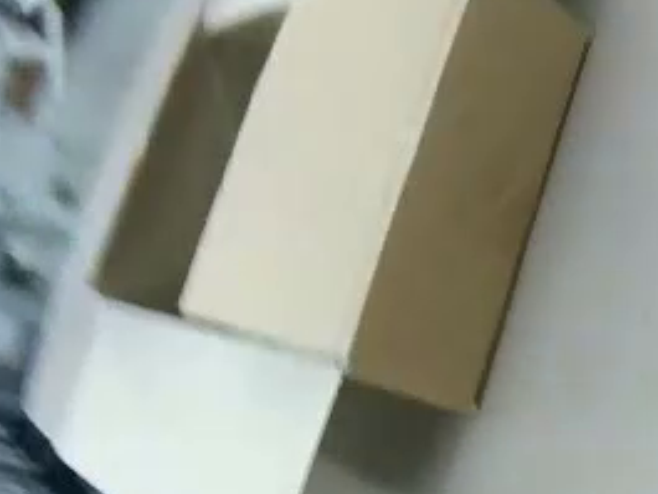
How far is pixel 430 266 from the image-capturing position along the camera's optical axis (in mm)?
475

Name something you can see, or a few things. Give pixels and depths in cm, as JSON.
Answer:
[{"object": "box", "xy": [388, 187], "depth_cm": 46.2}]

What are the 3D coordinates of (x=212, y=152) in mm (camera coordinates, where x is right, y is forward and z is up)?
(-103, 783, 83)

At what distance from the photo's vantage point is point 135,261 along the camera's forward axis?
29.33 inches

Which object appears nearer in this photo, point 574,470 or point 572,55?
point 574,470

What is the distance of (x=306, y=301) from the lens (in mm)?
466

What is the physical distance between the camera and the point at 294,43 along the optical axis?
534mm

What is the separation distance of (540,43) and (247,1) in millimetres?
317

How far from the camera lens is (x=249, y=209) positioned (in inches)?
20.10

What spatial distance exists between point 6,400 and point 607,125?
2.113 m

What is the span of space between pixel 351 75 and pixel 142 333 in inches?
10.49

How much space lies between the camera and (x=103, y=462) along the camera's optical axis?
2.095ft

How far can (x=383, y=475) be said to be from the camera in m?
0.548

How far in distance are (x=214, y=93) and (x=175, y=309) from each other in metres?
0.189

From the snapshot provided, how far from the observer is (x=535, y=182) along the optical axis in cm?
52.2

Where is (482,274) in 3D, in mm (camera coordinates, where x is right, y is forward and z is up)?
(86, 501, -15)
